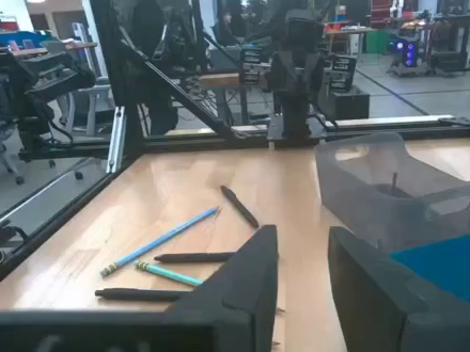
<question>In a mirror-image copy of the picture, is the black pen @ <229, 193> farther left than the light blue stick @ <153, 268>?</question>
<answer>yes</answer>
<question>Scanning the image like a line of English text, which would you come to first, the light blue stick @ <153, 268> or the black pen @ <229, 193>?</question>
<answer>the light blue stick</answer>
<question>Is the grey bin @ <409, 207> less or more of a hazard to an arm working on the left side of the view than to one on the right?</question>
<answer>less</answer>
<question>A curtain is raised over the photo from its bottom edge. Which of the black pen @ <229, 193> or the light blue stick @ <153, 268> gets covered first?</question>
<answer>the light blue stick</answer>
